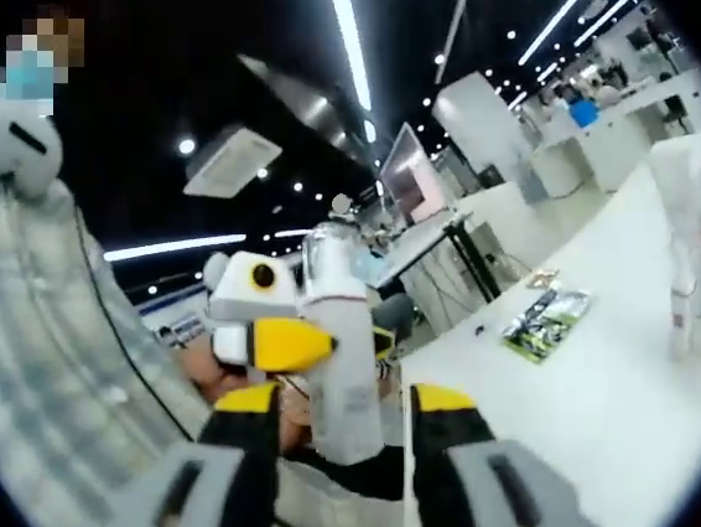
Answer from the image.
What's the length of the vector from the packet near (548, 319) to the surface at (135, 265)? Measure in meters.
4.96 m

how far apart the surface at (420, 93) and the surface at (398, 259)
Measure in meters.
4.49 m

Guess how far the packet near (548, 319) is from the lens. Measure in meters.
0.30 m

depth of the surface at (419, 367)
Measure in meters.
0.45 m

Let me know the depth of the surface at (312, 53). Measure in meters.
1.95 m

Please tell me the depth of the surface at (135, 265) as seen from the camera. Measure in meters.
3.30 m

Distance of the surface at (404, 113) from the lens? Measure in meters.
4.17 m

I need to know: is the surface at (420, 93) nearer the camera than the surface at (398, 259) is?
no

